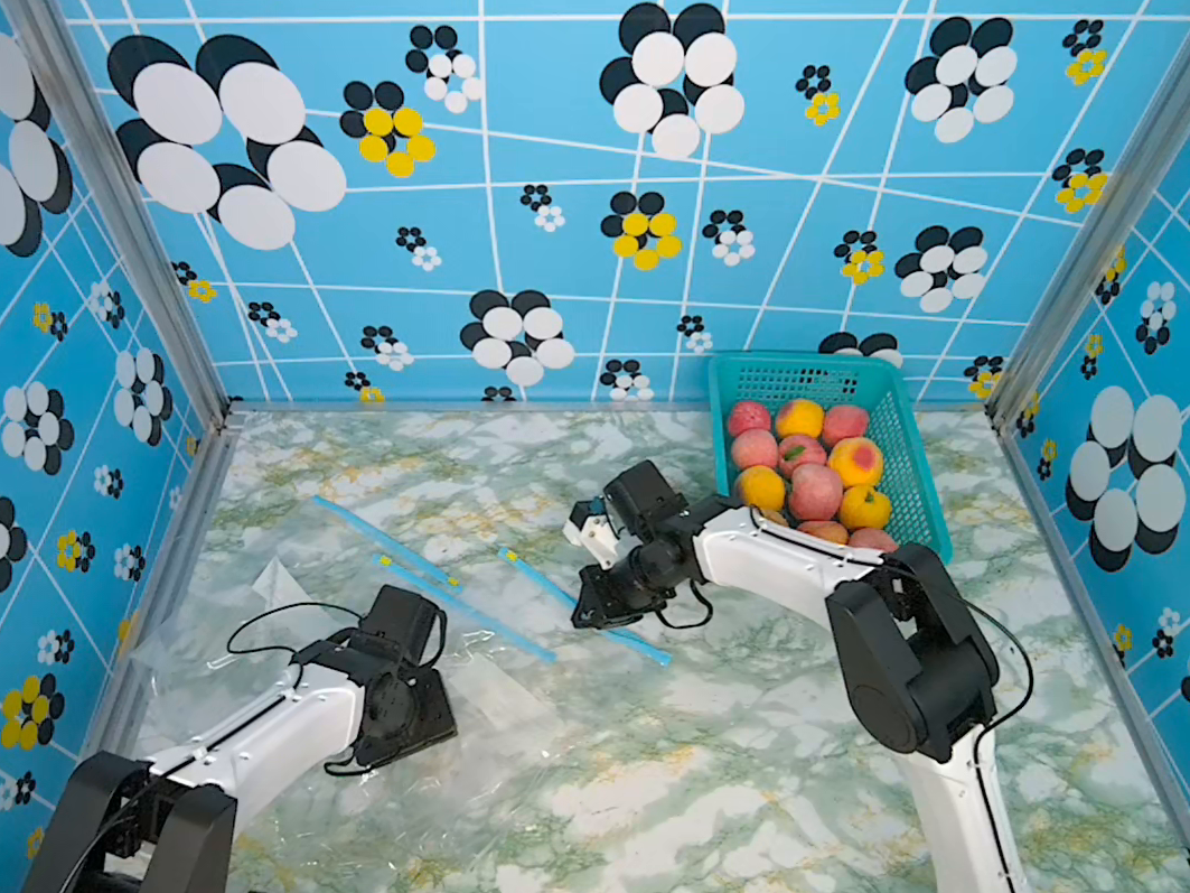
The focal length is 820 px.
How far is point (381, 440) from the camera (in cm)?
119.3
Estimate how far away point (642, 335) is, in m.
1.19
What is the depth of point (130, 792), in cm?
47.2
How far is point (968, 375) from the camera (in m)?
1.23
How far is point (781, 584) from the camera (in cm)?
66.8
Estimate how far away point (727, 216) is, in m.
1.04
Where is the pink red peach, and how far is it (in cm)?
(816, 490), 104.8 cm
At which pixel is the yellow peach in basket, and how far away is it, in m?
(803, 417), 1.142 m
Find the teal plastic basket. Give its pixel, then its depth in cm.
(912, 482), 102.2 cm
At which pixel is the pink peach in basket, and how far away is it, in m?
(750, 448), 1.106 m
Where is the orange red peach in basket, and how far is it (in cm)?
(856, 461), 108.1 cm
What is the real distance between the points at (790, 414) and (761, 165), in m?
0.34
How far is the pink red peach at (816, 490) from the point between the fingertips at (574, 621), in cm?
35.1
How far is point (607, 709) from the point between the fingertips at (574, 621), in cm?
11.2
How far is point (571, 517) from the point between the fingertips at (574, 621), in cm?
12.8
